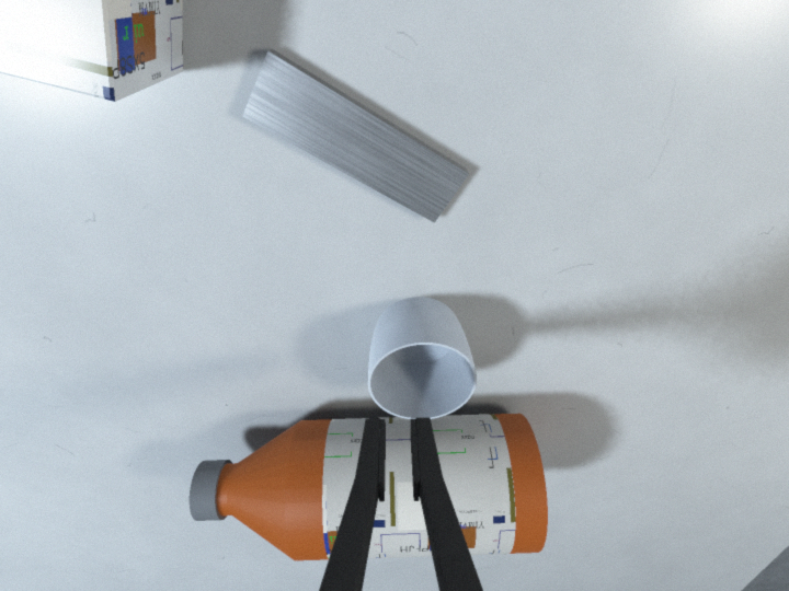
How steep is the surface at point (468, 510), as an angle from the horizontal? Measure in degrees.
about 36 degrees
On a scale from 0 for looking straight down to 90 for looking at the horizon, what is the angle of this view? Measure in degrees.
about 35 degrees
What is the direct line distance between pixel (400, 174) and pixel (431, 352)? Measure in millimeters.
about 97 millimetres
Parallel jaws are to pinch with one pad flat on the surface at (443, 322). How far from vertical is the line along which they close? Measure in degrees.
about 86 degrees
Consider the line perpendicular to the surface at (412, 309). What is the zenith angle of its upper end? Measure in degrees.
about 83 degrees
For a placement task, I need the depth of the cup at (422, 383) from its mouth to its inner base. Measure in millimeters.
about 34 millimetres
